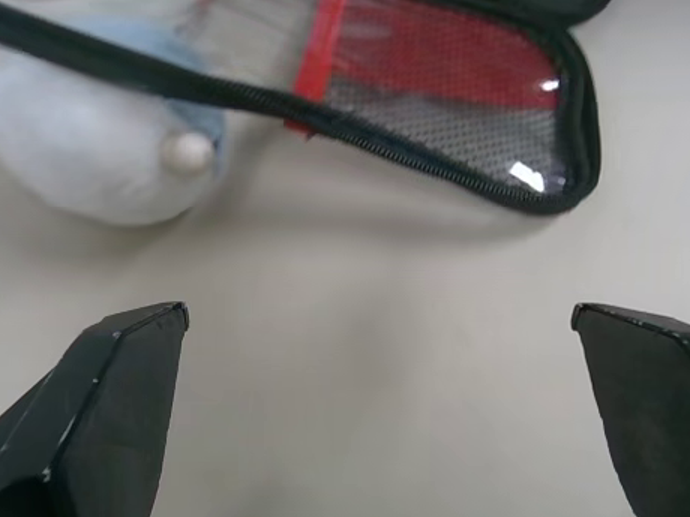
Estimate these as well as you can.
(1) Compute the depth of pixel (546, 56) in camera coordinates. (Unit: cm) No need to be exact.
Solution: Its depth is about 23 cm.
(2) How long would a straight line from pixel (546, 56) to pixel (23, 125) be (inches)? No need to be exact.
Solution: It's about 7 in.
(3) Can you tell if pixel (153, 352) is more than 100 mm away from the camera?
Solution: no
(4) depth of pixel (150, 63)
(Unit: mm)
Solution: 145 mm.
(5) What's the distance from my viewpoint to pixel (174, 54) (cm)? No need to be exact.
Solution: Roughly 16 cm.
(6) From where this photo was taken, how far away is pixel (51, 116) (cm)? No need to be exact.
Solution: Depth: 15 cm.
